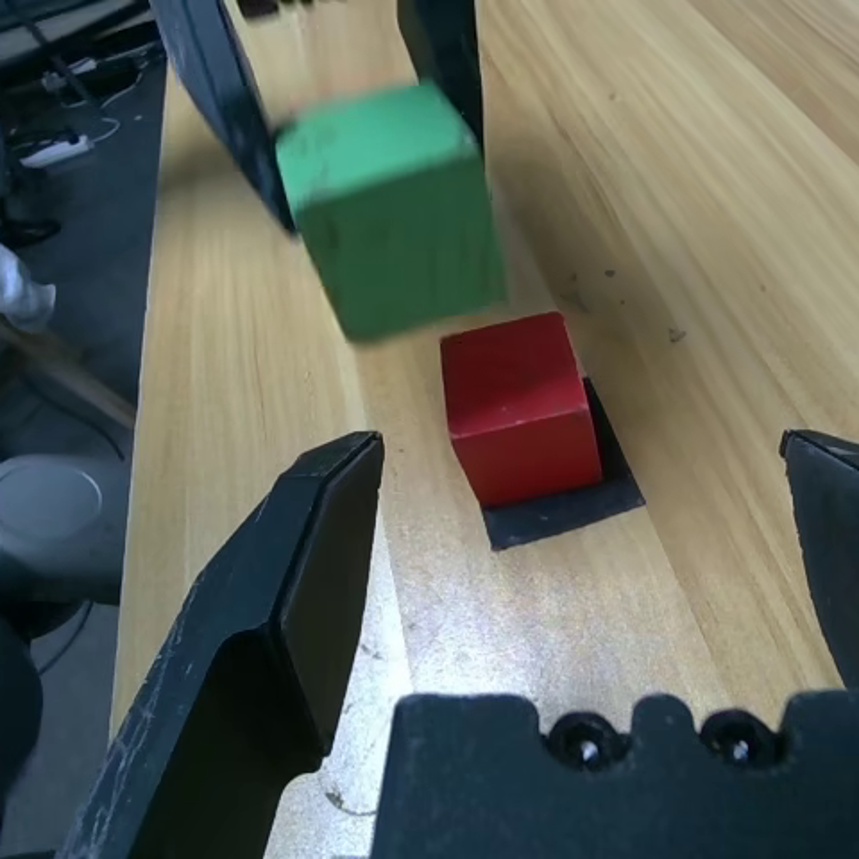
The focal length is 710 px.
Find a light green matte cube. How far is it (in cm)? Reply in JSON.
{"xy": [382, 169], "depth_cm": 14.4}
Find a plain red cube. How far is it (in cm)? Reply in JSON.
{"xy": [521, 425], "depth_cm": 19.7}
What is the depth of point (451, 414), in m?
0.202
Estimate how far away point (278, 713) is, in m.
0.085
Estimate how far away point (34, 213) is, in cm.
209.7
